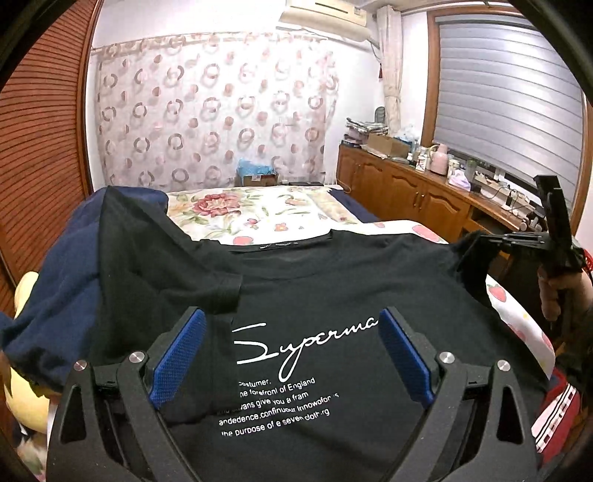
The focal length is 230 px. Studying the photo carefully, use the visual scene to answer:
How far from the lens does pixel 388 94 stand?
166.1 centimetres

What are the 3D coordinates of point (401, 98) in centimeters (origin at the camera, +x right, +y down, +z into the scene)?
(105.6, -145.7, 164.9)

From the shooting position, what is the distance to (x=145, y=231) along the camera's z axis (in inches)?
8.19

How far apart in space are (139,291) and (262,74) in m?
2.053

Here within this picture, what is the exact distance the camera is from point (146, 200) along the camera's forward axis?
0.247 meters

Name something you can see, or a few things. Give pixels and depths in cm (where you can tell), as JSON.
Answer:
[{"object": "shuttered window", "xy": [508, 111]}, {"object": "wooden cabinet", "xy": [408, 193], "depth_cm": 144.4}, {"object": "dark blue garment", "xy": [63, 297]}, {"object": "flowered sheet", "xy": [259, 211], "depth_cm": 111.6}, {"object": "yellow soft toy", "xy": [26, 393]}]

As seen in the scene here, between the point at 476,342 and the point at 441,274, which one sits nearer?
the point at 476,342

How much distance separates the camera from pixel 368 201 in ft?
6.210

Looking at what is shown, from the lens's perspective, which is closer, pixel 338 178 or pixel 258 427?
pixel 258 427

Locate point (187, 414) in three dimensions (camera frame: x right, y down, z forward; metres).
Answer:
(-0.078, 0.123, 0.126)

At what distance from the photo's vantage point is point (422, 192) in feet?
4.333

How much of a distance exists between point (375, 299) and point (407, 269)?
0.309 ft

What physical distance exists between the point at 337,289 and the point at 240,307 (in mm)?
118

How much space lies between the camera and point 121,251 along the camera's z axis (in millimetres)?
170

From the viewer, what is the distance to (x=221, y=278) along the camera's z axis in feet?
0.819

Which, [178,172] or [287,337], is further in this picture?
[178,172]

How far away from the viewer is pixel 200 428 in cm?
12.2

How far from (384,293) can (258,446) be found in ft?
0.745
